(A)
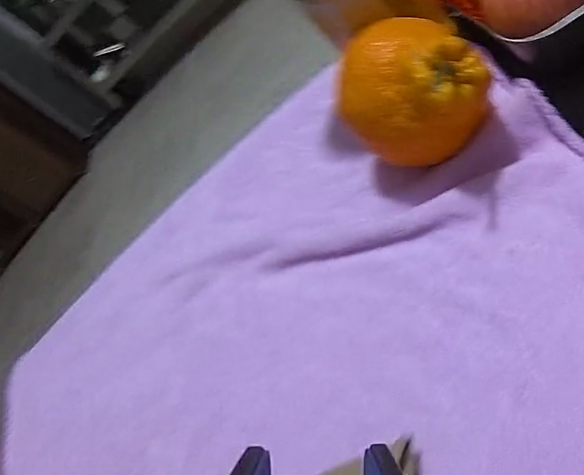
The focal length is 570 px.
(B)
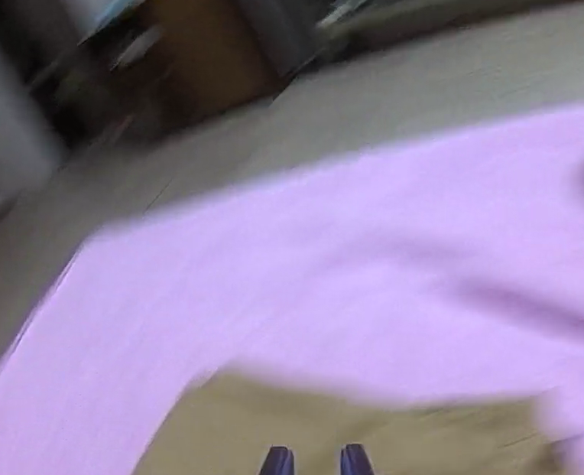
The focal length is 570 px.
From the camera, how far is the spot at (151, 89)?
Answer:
About 2377 mm from the camera.
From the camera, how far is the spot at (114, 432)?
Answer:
Looks like 324 mm.
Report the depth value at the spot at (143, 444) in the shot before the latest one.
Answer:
About 412 mm from the camera.
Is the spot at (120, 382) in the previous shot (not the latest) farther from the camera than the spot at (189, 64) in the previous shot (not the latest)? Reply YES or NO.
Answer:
NO
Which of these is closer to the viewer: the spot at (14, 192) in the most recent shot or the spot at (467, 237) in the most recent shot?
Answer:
The nearer one is the spot at (467, 237) in the most recent shot.
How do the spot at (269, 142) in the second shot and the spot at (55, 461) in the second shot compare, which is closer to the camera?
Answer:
The spot at (55, 461) in the second shot, by the look of it.
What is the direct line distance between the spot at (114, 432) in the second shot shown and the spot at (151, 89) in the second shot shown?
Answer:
Close to 2251 mm.
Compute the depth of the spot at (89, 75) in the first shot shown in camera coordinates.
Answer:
The depth is 2157 mm.
